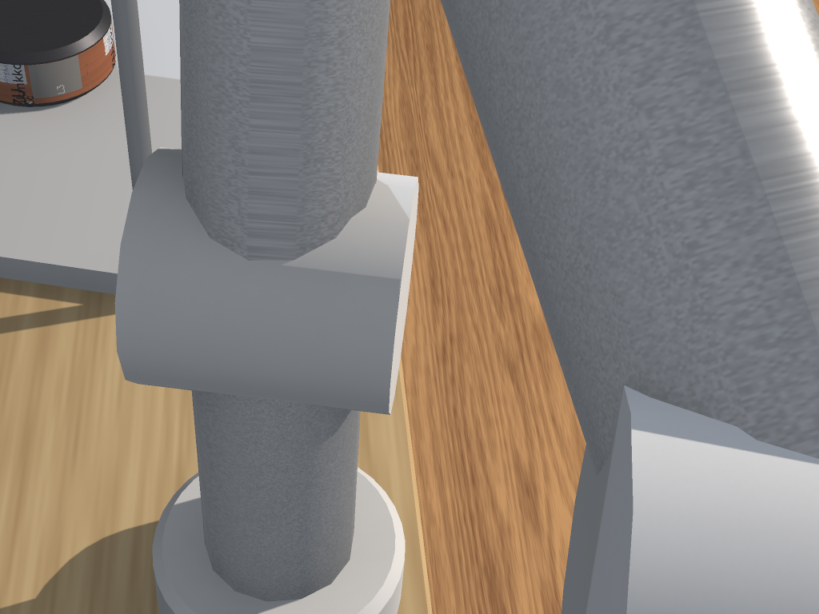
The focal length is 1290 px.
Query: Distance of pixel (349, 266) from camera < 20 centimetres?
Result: no
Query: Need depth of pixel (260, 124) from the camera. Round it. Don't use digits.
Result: thirty-four centimetres
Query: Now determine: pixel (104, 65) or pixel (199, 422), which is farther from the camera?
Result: pixel (104, 65)
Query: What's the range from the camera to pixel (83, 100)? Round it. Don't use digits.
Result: seventy-one centimetres
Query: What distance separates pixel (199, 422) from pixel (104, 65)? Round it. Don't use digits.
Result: thirty-five centimetres
